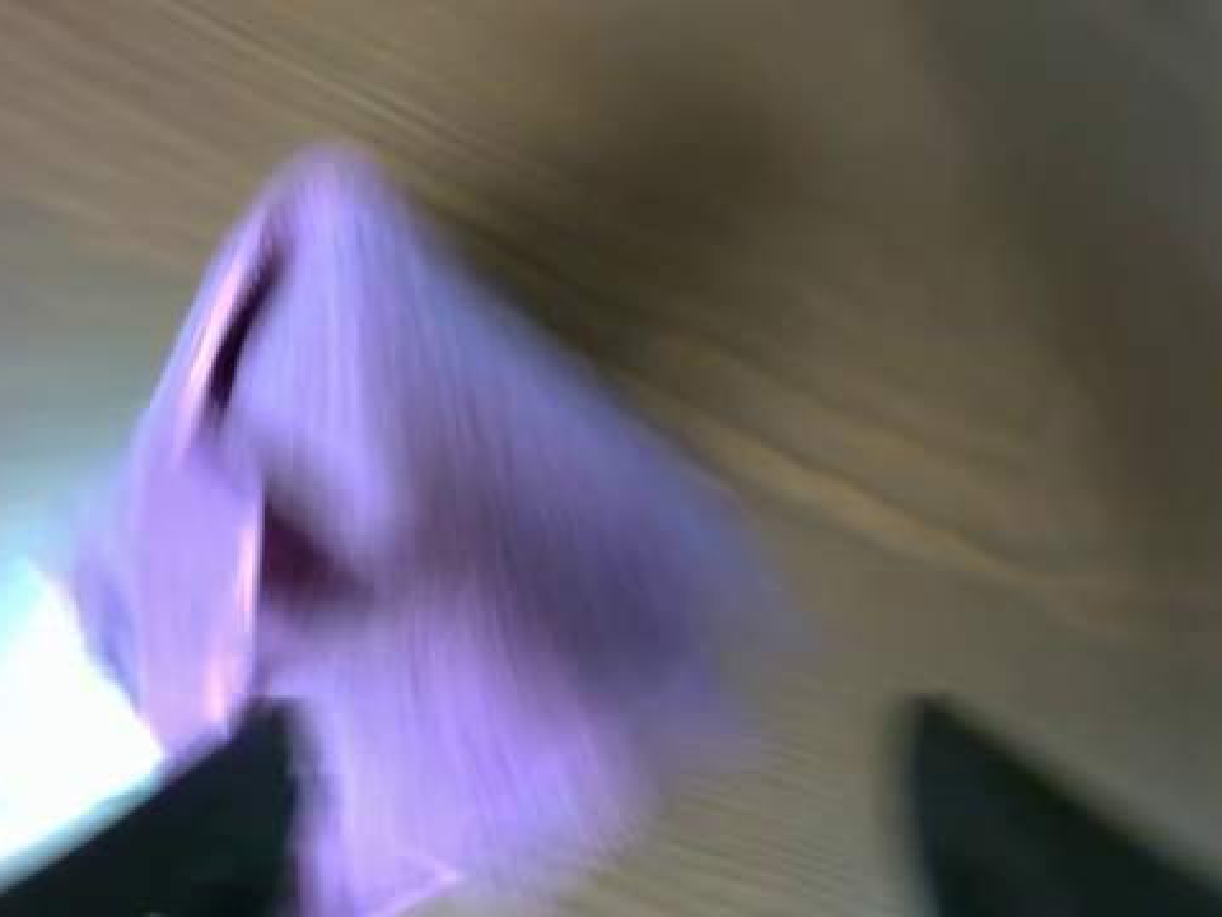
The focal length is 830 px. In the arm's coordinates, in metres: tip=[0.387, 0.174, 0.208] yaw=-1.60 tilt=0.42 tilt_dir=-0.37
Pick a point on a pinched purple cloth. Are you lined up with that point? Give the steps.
Pinched purple cloth: pixel (311, 538)
Going straight down, the gripper lands at: (506, 529)
Gap right in the picture ≈ -0.071 m
Gap up in the picture ≈ -0.002 m
Picture right, in the arm's axes = (cos(yaw), sin(yaw)) = (cos(-1.60), sin(-1.60)) = (-0.029, -1.000)
Picture up, in the arm's axes = (-sin(yaw), cos(yaw)) = (1.000, -0.029)
Move = gap right · picture right + gap up · picture up = -0.071 · (-0.029, -1.000) + (-0.002) · (1.000, -0.029) = (0.000, 0.071) m
Goal = tip + move = (0.387, 0.174) + (0.000, 0.071) = (0.387, 0.245) m
Length of the move = √(0.000² + 0.071²) = 0.071 m
Lined up (within 0.02 m)? 0.071 ≥ 0.02, so no
